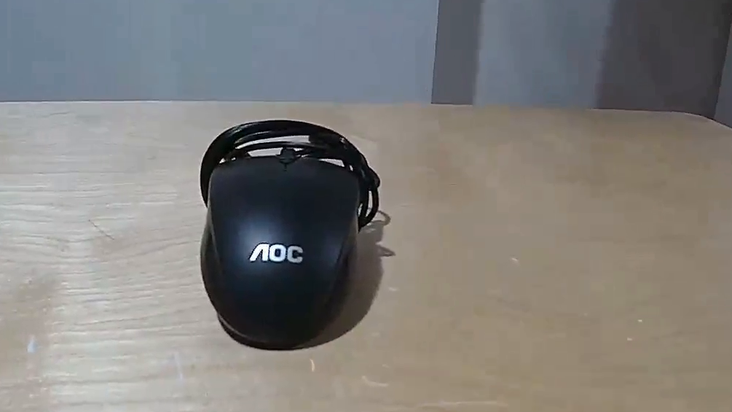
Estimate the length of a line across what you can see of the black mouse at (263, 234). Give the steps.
True size ≈ 5.3 cm
Opposite edges: (204, 234), (357, 234)
Size in the image = 357 − 204 = 153 px
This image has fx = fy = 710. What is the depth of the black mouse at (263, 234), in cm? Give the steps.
Distance from the camera = focal length × true size ÷ size in the image = 710 × 5.3 ÷ 153 = 24.6 cm
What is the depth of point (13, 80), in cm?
144.2
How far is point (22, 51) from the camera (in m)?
1.423
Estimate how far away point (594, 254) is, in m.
0.314
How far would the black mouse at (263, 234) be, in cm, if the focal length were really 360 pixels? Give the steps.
Distance from the camera = focal length × true size ÷ size in the image = 360 × 5.3 ÷ 153 = 12.5 cm
